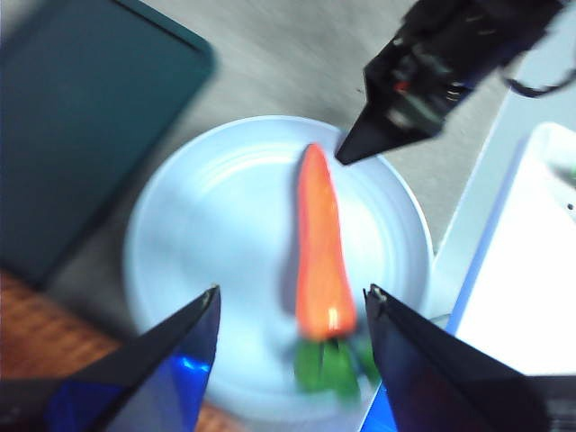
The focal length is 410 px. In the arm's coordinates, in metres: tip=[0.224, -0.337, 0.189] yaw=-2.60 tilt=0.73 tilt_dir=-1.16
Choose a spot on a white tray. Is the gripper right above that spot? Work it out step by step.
White tray: pixel (541, 270)
Going straight down, the gripper lands at: (269, 340)
Error right in the picture: about 0.229 m
Error up in the picture: about 0.059 m
Picture right, in the arm's axes = (cos(yaw), sin(yaw)) = (cos(-2.60), sin(-2.60)) = (-0.857, -0.516)
Picture up, in the arm's axes = (-sin(yaw), cos(yaw)) = (0.516, -0.857)
Move = error right * picture right + error up * picture up = 0.229 * (-0.857, -0.516) + 0.059 * (0.516, -0.857) = (-0.166, -0.169) m
Goal = tip + move = (0.224, -0.337) + (-0.166, -0.169) = (0.058, -0.506) m
Length of the move = sqrt((-0.166)^2 + (-0.169)^2) = 0.237 m
Lined up (within 0.02 m)? 0.237 >= 0.02, so no
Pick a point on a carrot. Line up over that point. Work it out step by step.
Carrot: pixel (321, 251)
Going straight down, the gripper lands at: (269, 340)
Error right in the picture: about 0.035 m
Error up in the picture: about 0.060 m
Picture right, in the arm's axes = (cos(yaw), sin(yaw)) = (cos(-2.60), sin(-2.60)) = (-0.857, -0.516)
Picture up, in the arm's axes = (-sin(yaw), cos(yaw)) = (0.516, -0.857)
Move = error right * picture right + error up * picture up = 0.035 * (-0.857, -0.516) + 0.060 * (0.516, -0.857) = (0.001, -0.069) m
Goal = tip + move = (0.224, -0.337) + (0.001, -0.069) = (0.225, -0.406) m
Length of the move = sqrt(0.001^2 + (-0.069)^2) = 0.069 m
Lined up before the move (within 0.02 m)? 0.069 >= 0.02, so no
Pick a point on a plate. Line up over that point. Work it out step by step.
Plate: pixel (206, 225)
Going straight down, the gripper lands at: (269, 340)
Error right in the picture: about -0.050 m
Error up in the picture: about 0.085 m
Picture right, in the arm's axes = (cos(yaw), sin(yaw)) = (cos(-2.60), sin(-2.60)) = (-0.857, -0.516)
Picture up, in the arm's axes = (-sin(yaw), cos(yaw)) = (0.516, -0.857)
Move = error right * picture right + error up * picture up = -0.050 * (-0.857, -0.516) + 0.085 * (0.516, -0.857) = (0.087, -0.047) m
Goal = tip + move = (0.224, -0.337) + (0.087, -0.047) = (0.311, -0.384) m
Length of the move = sqrt(0.087^2 + (-0.047)^2) = 0.099 m
Lined up before the move (within 0.02 m)? 0.099 >= 0.02, so no
